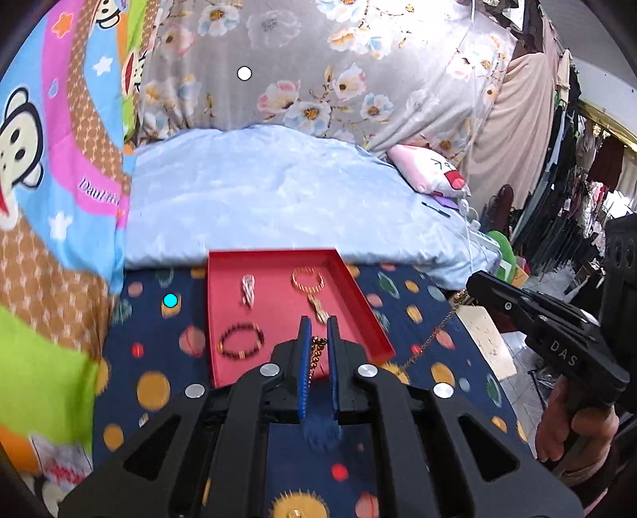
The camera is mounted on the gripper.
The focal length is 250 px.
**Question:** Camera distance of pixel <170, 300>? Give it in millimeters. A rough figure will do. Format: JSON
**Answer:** {"answer_mm": 343}

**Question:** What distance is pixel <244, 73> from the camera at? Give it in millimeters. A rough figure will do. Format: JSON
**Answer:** {"answer_mm": 766}

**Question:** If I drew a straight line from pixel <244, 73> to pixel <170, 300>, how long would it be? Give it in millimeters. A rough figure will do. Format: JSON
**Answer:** {"answer_mm": 942}

